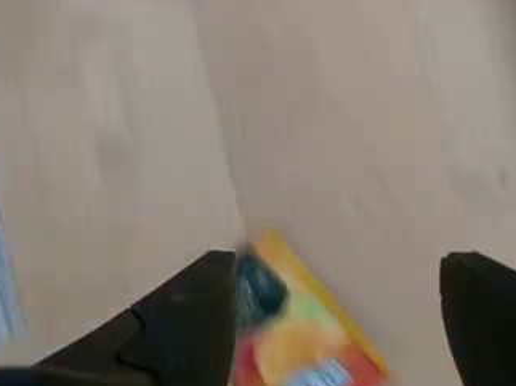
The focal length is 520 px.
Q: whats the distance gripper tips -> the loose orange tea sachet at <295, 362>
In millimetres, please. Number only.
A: 112
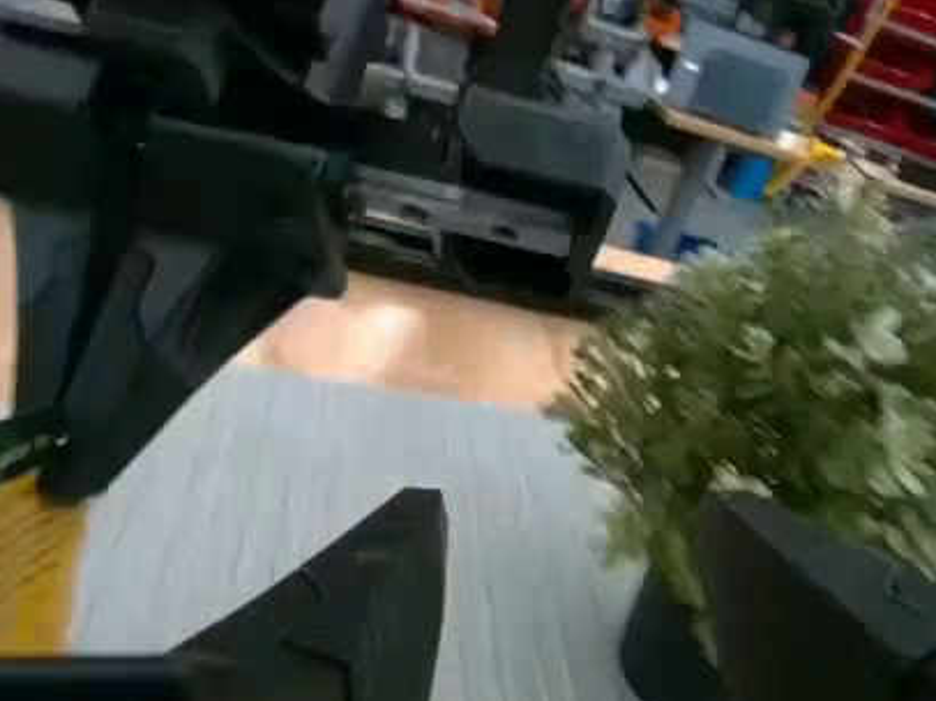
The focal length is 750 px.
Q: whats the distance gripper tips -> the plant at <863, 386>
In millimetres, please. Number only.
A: 132
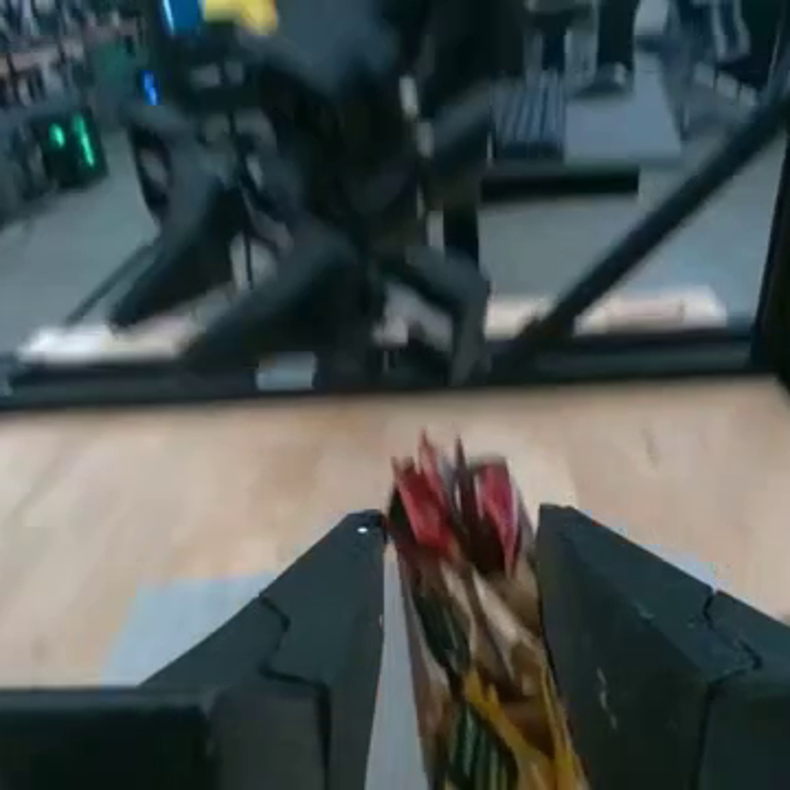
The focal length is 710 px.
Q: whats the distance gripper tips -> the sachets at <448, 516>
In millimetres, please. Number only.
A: 258
